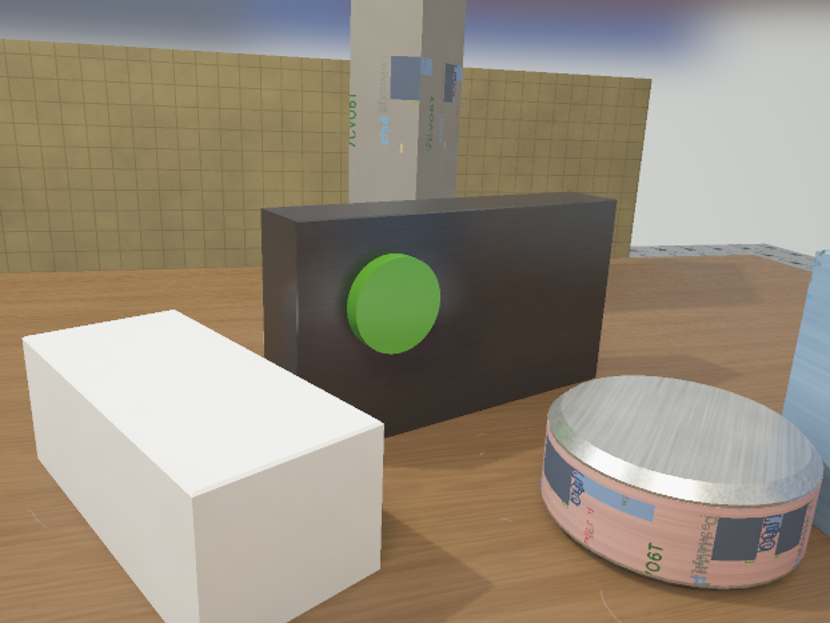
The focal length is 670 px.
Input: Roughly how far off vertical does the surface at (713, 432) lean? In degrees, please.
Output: Roughly 90°
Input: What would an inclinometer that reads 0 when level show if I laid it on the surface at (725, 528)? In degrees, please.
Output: Roughly 90°
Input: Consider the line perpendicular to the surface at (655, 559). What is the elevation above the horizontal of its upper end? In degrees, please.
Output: Roughly 0°
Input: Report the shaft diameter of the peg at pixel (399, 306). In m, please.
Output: Roughly 0.04 m
